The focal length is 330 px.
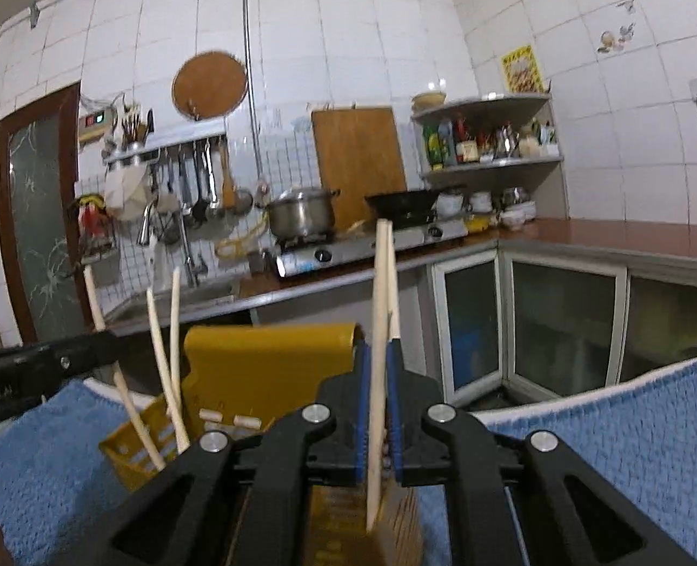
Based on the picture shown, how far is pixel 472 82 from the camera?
1679mm

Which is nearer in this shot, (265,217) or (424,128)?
(265,217)

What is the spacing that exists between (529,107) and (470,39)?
0.712 metres

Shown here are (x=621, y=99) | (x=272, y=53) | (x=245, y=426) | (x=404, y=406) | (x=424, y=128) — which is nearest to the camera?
(x=404, y=406)

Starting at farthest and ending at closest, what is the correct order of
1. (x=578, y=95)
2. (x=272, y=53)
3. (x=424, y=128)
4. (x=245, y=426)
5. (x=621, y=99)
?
1. (x=424, y=128)
2. (x=272, y=53)
3. (x=578, y=95)
4. (x=621, y=99)
5. (x=245, y=426)

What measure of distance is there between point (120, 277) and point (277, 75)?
1.203 metres

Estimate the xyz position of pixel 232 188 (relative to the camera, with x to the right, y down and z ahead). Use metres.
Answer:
(-0.499, -0.391, 1.315)

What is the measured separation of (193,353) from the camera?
0.177 meters

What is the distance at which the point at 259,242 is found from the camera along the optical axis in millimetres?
1450

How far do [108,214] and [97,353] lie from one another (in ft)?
4.619

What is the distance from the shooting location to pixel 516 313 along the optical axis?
1.189 m

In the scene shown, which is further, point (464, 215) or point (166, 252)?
point (464, 215)

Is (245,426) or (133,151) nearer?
(245,426)

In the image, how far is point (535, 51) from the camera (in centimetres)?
119.2

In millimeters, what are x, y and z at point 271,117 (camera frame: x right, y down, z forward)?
(-371, -760, 1385)

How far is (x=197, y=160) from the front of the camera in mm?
1262

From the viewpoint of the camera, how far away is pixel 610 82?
34.98 inches

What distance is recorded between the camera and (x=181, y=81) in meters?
1.200

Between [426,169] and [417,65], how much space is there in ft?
2.081

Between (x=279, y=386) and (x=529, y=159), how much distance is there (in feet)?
5.134

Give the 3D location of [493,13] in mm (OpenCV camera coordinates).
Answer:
(812, -1555, 1315)

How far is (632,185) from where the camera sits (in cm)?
97.6

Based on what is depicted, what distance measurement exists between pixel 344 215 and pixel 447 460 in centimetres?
151.3
